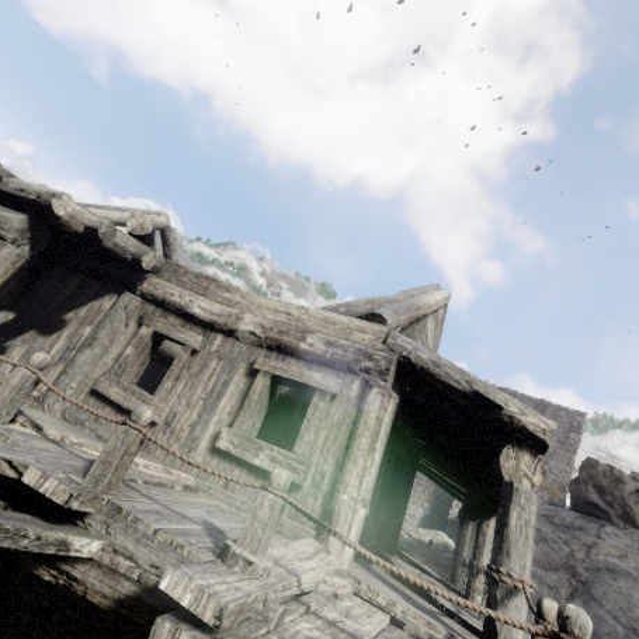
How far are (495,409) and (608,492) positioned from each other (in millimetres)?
12624

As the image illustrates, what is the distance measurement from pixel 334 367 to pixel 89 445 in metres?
3.17

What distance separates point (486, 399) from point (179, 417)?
4.29 metres

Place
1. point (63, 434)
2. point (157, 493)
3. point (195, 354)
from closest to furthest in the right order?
1. point (157, 493)
2. point (63, 434)
3. point (195, 354)

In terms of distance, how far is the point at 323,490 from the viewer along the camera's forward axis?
5.66 m

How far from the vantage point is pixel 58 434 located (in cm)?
511

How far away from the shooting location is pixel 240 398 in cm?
654

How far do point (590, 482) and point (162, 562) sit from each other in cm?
1641

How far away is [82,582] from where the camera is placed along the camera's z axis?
3433 millimetres

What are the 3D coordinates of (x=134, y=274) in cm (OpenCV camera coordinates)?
(-328, -79, 809)

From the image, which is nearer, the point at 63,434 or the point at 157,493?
the point at 157,493

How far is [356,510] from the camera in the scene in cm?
539

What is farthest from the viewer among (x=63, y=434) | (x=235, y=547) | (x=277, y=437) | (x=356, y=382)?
(x=277, y=437)

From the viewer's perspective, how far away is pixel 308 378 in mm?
6296

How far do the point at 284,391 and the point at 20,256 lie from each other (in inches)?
197

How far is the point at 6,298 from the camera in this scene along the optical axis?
330 inches

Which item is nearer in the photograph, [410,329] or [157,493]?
[157,493]

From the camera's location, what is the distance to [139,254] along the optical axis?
757 cm

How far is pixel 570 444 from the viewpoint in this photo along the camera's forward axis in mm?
27945

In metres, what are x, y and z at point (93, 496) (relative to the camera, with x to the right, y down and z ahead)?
(-1.78, 1.40, 3.63)

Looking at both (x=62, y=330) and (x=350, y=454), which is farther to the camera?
(x=62, y=330)

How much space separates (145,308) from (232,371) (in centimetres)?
223

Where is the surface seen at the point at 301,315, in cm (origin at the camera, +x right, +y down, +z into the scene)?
(-27, -6, 698)
